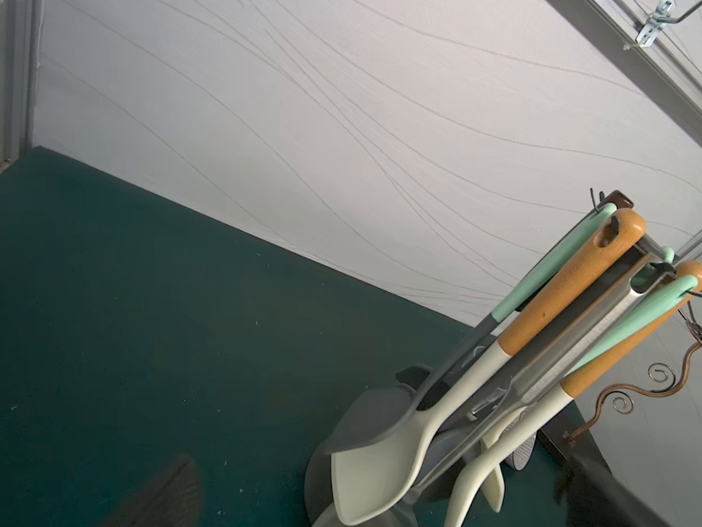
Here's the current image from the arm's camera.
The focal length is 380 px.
How far is the spatula at (600, 372) from my fingertips? 245 mm.
